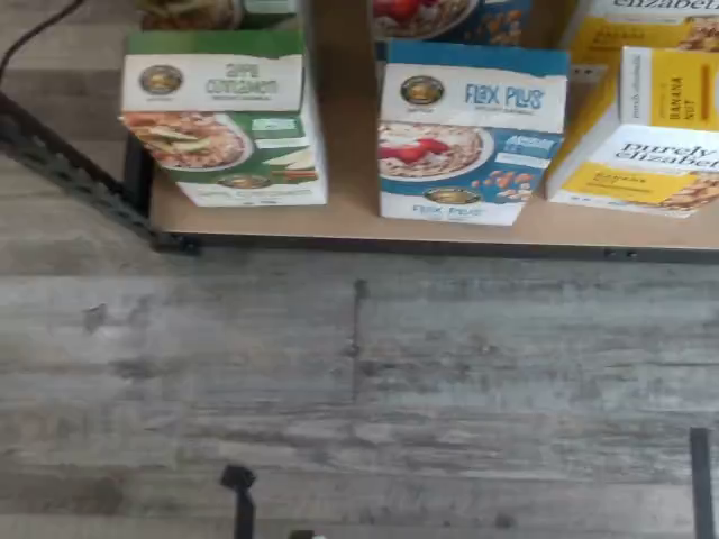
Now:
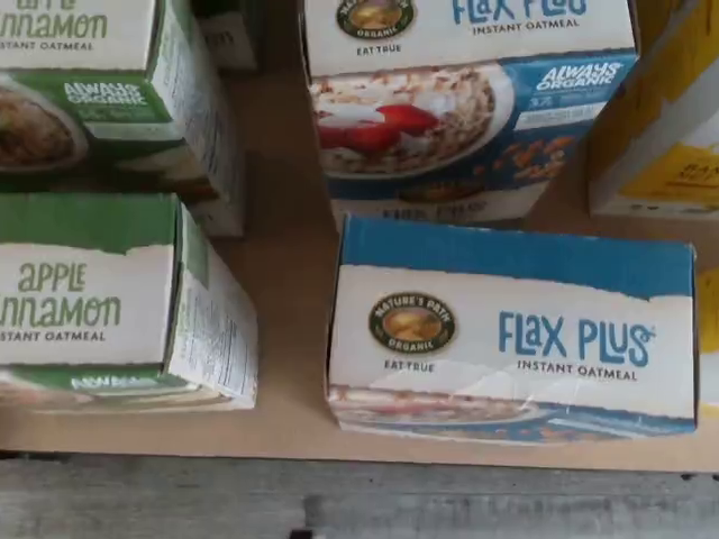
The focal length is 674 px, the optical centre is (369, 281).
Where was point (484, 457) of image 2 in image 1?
[473, 237]
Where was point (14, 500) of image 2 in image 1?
[164, 283]
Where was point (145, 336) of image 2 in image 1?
[289, 99]
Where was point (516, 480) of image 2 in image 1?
[498, 270]
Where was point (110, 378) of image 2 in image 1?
[272, 120]
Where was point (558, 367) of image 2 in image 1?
[493, 110]
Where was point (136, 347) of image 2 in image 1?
[285, 104]
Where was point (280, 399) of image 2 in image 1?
[341, 201]
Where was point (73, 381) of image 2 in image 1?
[254, 122]
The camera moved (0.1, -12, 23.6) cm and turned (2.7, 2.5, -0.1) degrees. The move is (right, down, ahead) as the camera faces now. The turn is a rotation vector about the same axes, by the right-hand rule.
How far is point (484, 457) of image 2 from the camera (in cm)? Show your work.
In image 1: (473, 237)
Lens distortion: small
Corrected for the turn = (473, 237) rotated by (-2.7, -2.5, 0.1) degrees = (443, 269)
Shift in y = 269 - 457 = -188 px
Pixels from centre = 269 - 281 = -12 px
Depth = (focal length · move down - pixels from centre · move ahead) / shift = (674 · (-12) - (-12) · 23.6) / (-188) = (-8088 - (-283.2)) / (-188) = -7804.8 / (-188) = 41.5 cm
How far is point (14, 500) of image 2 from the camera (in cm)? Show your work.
In image 1: (164, 283)
Lens distortion: small
Corrected for the turn = (164, 283) rotated by (-2.7, -2.5, 0.1) degrees = (131, 315)
Shift in y = 315 - 500 = -185 px
Pixels from centre = 315 - 281 = 34 px
Depth = (focal length · move down - pixels from centre · move ahead) / shift = (674 · (-12) - 34 · 23.6) / (-185) = (-8088 - 802.4) / (-185) = -8890.4 / (-185) = 48.1 cm
